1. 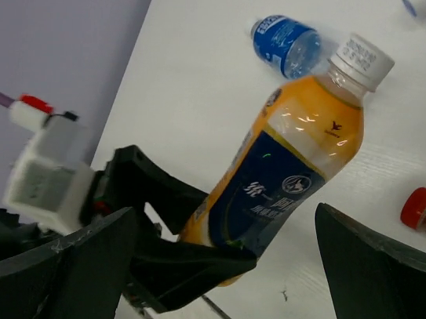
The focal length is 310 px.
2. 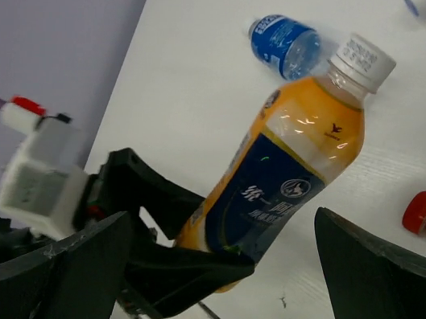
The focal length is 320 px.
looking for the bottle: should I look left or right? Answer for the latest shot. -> right
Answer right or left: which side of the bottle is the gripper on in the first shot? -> left
